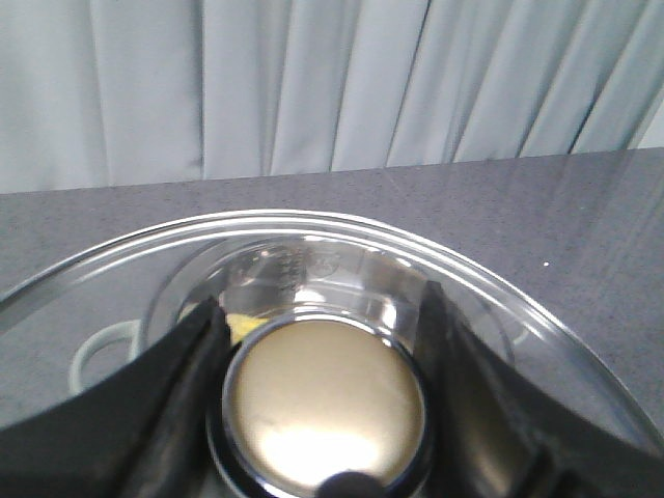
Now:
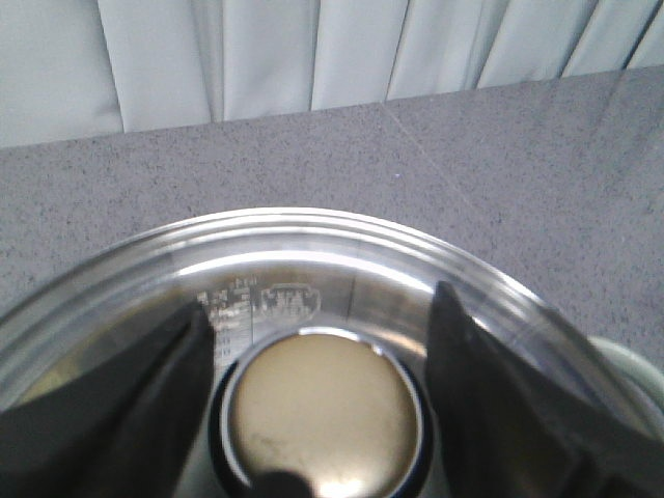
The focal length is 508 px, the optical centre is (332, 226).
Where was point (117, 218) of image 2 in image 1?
hidden
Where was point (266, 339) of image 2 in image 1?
moved
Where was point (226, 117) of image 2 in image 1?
[272, 173]
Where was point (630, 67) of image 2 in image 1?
[574, 153]
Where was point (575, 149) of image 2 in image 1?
[521, 207]
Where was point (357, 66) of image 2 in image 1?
[365, 142]
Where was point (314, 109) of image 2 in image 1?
[333, 170]
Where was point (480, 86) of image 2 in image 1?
[455, 161]
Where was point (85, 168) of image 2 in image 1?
[179, 200]
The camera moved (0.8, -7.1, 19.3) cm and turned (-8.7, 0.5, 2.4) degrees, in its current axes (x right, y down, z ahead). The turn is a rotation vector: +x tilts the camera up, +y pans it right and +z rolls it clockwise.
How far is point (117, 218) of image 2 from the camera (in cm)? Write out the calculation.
In image 1: hidden, so can't triangulate
Estimated depth ≈ 40.0 cm
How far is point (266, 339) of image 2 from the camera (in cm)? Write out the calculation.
In image 1: it moved, so can't triangulate
Estimated depth ≈ 11.2 cm
